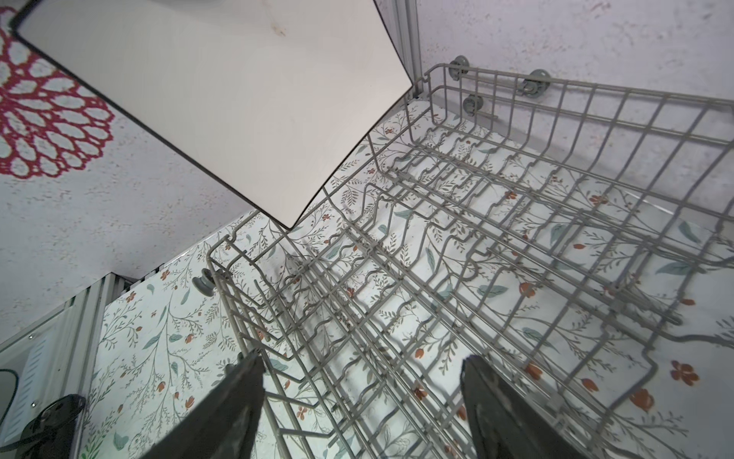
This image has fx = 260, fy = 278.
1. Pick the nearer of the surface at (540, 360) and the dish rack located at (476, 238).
Should be the surface at (540, 360).
